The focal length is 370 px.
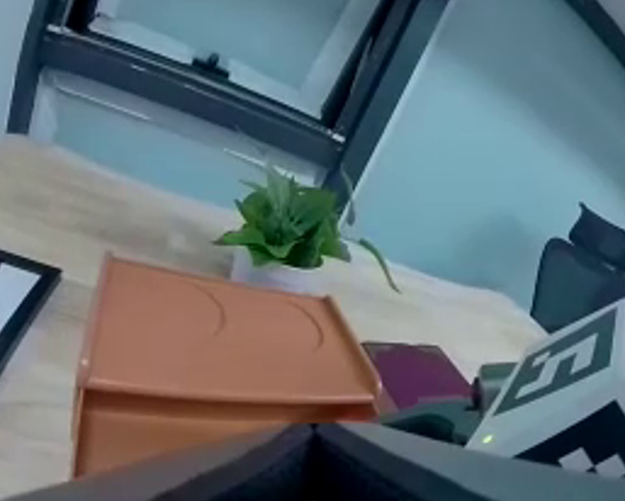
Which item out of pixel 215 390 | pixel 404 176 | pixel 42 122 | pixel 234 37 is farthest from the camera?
pixel 404 176

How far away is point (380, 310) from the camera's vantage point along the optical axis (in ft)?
2.063

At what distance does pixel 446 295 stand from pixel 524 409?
76.6cm

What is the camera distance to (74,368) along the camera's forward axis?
27.4 cm

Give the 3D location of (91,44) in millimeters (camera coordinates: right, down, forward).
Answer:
(-559, -523, 774)

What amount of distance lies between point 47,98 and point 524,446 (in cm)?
118.5

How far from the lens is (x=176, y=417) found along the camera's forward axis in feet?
0.899

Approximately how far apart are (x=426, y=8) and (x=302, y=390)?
1.013 m

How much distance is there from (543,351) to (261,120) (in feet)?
3.068

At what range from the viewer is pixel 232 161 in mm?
1035

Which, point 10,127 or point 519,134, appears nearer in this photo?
point 10,127

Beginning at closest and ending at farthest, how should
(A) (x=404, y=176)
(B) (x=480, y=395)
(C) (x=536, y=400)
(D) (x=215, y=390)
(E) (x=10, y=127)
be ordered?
(C) (x=536, y=400)
(B) (x=480, y=395)
(D) (x=215, y=390)
(E) (x=10, y=127)
(A) (x=404, y=176)

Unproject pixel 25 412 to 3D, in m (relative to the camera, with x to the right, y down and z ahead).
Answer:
(-0.214, 0.122, 0.220)

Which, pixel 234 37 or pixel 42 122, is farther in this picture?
pixel 234 37

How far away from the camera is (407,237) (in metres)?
1.329

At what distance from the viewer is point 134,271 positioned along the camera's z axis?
31.2 centimetres

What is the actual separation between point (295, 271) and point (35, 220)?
1.136ft

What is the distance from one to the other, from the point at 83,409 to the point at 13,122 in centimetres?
95.2

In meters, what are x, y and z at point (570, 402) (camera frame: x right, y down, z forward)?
(0.083, 0.049, 0.101)

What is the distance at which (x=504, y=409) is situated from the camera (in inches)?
5.16

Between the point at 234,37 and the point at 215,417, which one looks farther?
the point at 234,37

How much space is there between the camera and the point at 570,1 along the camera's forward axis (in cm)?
97.0

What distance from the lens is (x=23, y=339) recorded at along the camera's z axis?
0.880 feet
